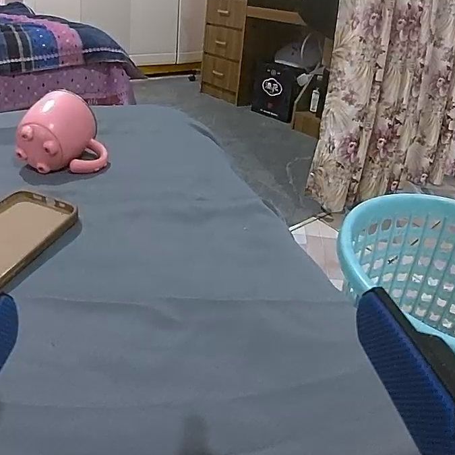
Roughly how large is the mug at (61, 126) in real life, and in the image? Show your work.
Real span ≈ 8.9 cm
Endpoints: (61, 89), (61, 170)
Apparent span = 170 - 89 = 81 px
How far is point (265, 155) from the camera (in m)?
1.852
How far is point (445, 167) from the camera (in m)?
1.503
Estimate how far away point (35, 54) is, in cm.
125.6
